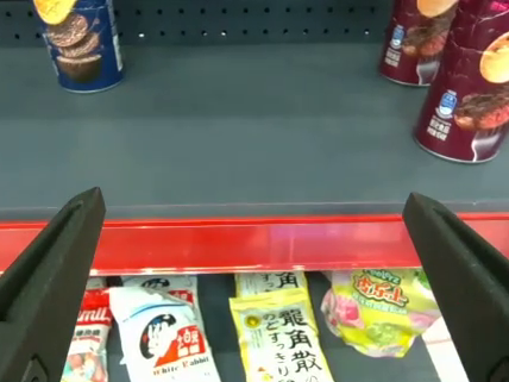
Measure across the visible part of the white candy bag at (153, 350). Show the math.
Physical size ~ 12.2 cm
Endpoints: (124, 357), (206, 340)
Apparent size = sqrt((206 - 124)**2 + (357 - 340)**2) = 84 px
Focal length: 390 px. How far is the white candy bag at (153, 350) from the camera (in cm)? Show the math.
Depth = focal length * physical size / apparent size = 390 * 12.2 / 84 = 56.6 cm
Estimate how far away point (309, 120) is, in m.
0.34
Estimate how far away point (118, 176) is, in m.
0.29
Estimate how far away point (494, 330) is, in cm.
8.8
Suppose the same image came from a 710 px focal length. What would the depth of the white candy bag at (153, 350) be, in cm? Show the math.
Depth = focal length * physical size / apparent size = 710 * 12.2 / 84 = 103.1 cm
